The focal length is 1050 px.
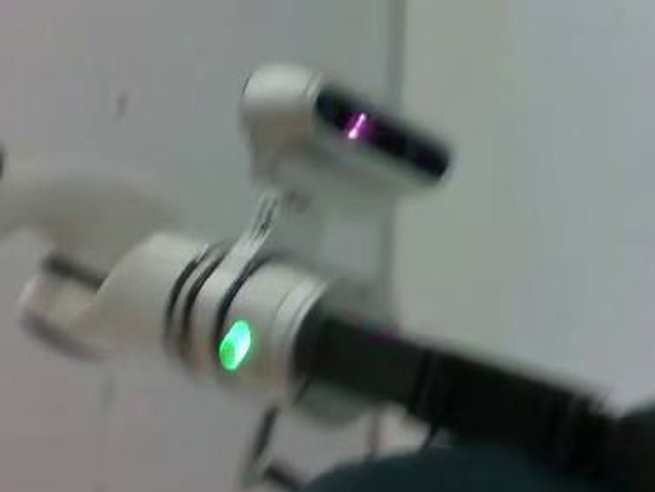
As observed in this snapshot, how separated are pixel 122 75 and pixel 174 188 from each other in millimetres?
171

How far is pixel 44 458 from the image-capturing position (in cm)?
157.3

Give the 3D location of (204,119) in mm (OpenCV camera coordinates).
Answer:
(-173, -179, 1501)

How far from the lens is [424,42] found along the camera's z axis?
55.11 inches

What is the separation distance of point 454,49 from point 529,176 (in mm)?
343

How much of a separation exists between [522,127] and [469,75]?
0.803ft

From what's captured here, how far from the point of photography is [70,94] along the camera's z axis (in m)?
1.481

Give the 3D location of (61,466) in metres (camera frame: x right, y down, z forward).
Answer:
(-0.376, 0.314, 1.576)

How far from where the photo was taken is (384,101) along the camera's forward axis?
151.0 centimetres

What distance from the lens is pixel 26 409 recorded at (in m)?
1.561

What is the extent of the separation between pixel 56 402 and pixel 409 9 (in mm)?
750

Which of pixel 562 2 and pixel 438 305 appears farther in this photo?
pixel 438 305

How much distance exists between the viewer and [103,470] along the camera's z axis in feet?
5.185

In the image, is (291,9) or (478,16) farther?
(291,9)

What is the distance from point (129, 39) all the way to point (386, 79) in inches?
14.18

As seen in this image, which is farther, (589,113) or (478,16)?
(478,16)

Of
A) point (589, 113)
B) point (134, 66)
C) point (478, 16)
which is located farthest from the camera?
point (134, 66)

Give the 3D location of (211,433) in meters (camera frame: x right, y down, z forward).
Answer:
(-0.168, 0.274, 1.582)

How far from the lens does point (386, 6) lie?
4.905 feet

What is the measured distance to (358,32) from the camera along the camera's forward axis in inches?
59.03

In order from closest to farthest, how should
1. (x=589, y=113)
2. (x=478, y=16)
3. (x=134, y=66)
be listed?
(x=589, y=113), (x=478, y=16), (x=134, y=66)

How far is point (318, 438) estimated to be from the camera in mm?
1605
